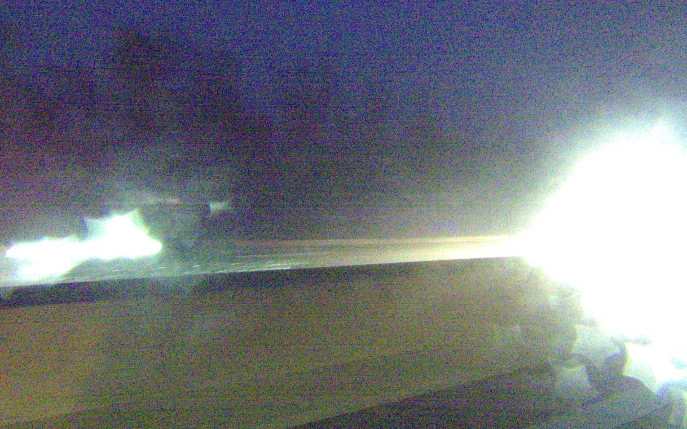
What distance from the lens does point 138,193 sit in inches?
1677

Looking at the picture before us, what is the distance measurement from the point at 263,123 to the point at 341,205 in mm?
21744

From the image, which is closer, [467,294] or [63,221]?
[467,294]

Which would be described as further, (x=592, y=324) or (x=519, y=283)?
(x=592, y=324)

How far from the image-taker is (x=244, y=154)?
1901 inches

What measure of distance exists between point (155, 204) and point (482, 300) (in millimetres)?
44497

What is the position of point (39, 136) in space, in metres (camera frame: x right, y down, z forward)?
(-25.93, -6.40, 36.75)

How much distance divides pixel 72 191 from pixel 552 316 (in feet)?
140

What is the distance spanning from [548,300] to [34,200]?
1714 inches

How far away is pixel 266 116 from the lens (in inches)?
1964

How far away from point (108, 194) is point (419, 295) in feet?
140

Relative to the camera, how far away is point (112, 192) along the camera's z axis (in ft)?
135

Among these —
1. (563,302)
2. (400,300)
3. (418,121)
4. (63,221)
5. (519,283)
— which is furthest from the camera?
(418,121)

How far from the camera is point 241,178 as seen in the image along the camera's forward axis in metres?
48.9

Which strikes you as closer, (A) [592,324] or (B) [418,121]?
(A) [592,324]

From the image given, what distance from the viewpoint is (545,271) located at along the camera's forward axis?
5.10m

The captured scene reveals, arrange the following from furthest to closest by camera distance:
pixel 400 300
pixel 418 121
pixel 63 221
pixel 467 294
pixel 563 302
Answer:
pixel 418 121 → pixel 63 221 → pixel 563 302 → pixel 467 294 → pixel 400 300

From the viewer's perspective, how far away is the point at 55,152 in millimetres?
37028

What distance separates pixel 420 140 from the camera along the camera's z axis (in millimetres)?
68698

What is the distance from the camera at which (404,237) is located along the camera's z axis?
2823cm

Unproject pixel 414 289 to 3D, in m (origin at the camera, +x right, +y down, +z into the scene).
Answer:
(0.64, 0.65, 4.02)

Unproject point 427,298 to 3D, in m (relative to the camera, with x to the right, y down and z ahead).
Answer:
(0.75, 0.72, 4.03)

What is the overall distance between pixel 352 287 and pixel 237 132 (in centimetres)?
4638
